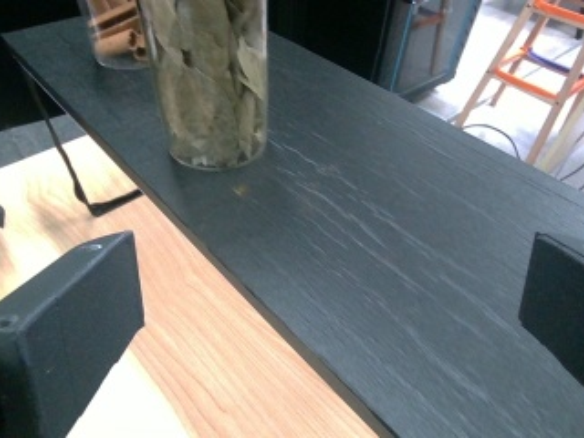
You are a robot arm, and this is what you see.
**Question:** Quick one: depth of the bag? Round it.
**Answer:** No bag in this image

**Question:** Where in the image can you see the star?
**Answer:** Not found

**Question:** So how far away from us is the orange ladder in this picture? Round it.
**Answer:** 1.59 metres

